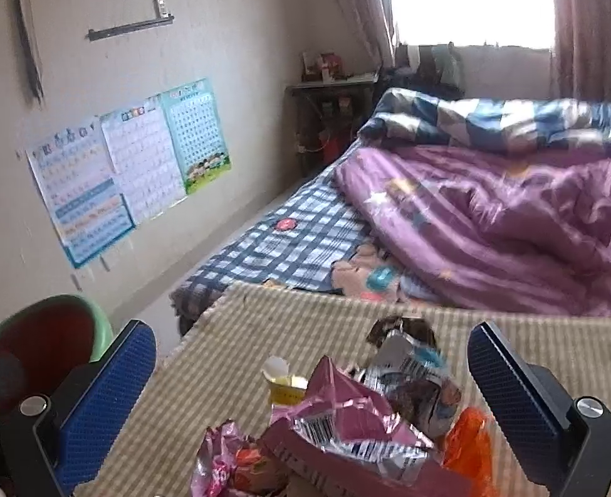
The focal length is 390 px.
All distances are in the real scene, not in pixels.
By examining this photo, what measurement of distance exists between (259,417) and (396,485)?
17.5cm

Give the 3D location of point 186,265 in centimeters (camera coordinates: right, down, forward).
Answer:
(-67.4, 10.0, 211.6)

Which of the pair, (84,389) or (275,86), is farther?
(275,86)

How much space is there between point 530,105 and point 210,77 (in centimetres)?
174.8

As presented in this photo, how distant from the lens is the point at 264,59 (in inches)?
95.56

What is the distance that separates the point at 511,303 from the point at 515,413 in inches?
31.93

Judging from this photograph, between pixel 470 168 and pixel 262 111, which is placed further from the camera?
pixel 262 111

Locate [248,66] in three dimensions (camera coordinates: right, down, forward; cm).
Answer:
(-38.0, -118.1, 230.8)

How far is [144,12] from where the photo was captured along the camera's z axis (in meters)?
1.546

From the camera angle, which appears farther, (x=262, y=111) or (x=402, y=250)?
(x=262, y=111)

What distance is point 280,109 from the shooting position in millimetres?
2689

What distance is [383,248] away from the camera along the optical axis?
3.707 ft

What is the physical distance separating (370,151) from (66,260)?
142.1 centimetres

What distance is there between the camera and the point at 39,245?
1335 mm

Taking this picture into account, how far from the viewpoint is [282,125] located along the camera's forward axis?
2731 millimetres

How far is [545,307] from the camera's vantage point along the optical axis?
2.397ft

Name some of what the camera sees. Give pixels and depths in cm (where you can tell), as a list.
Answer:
- purple quilt (562, 221): 81.9 cm
- checked tablecloth (550, 347): 30.4 cm
- orange wrapper (476, 460): 17.4 cm
- yellow cup (284, 381)
- big pink snack bag (361, 448): 18.1 cm

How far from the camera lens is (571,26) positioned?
5.860 ft
